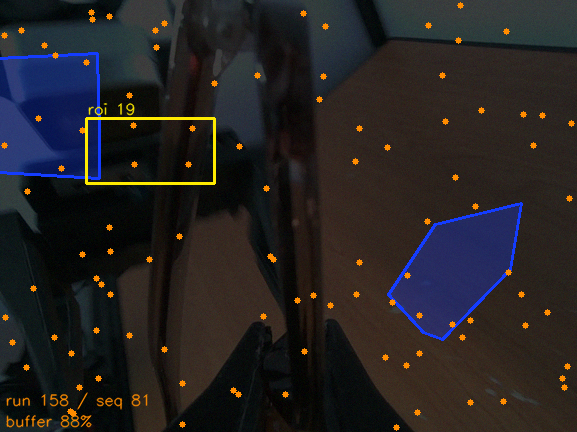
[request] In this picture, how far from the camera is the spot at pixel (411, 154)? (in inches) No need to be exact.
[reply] about 18 in
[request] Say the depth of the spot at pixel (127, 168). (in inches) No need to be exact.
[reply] about 6 in
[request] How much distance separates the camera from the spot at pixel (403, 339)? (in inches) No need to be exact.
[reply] about 13 in
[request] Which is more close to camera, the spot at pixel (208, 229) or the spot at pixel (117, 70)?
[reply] the spot at pixel (117, 70)
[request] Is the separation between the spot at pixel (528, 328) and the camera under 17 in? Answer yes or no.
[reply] yes
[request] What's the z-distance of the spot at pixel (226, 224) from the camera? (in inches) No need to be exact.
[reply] about 23 in
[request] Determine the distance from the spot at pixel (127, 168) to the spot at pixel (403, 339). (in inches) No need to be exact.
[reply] about 11 in
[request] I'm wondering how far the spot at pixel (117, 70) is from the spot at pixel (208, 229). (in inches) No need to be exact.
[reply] about 20 in
